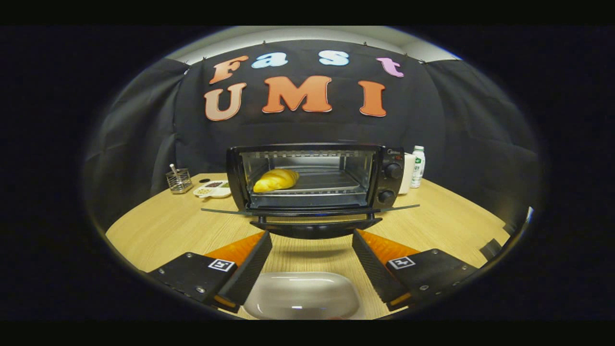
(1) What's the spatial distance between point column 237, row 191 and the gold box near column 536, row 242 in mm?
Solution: not in view
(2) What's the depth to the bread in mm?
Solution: 319 millimetres
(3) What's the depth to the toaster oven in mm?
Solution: 437 millimetres
